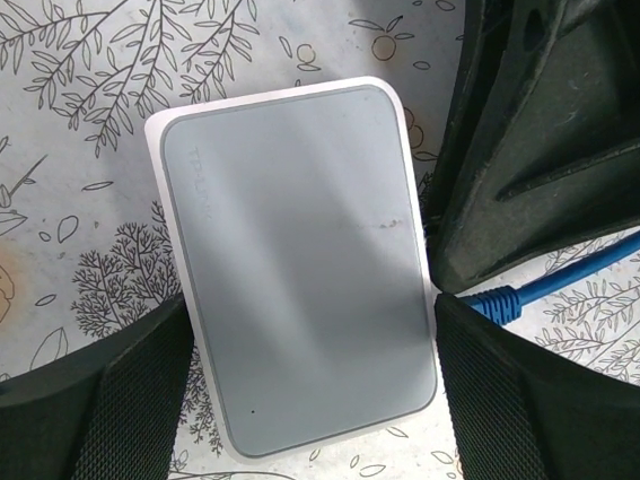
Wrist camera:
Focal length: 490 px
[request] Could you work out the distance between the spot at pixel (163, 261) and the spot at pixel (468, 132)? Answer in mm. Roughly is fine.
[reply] 100 mm
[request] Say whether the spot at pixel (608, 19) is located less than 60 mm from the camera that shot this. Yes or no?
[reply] no
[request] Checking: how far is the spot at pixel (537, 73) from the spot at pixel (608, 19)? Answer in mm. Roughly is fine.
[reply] I get 22 mm.
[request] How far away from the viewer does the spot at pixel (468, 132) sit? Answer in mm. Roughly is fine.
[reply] Estimated at 142 mm.
